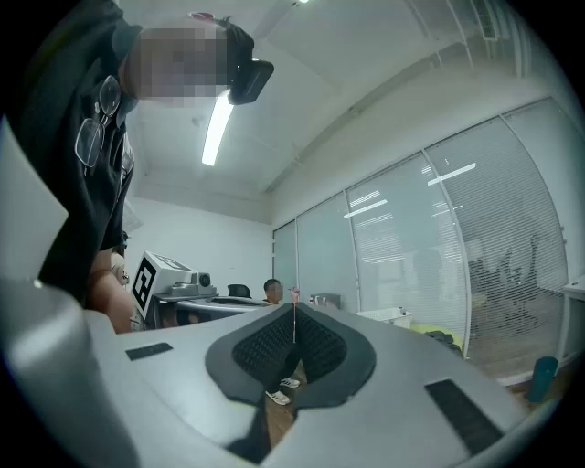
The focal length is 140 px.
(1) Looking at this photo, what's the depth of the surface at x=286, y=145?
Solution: The depth is 2.22 m.
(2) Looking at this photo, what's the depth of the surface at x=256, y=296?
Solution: Depth: 2.65 m.
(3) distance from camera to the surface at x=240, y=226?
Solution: I'd say 2.83 m.
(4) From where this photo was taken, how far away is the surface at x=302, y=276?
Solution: 2.20 m from the camera.
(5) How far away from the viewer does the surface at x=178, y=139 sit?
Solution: Around 1.66 m.
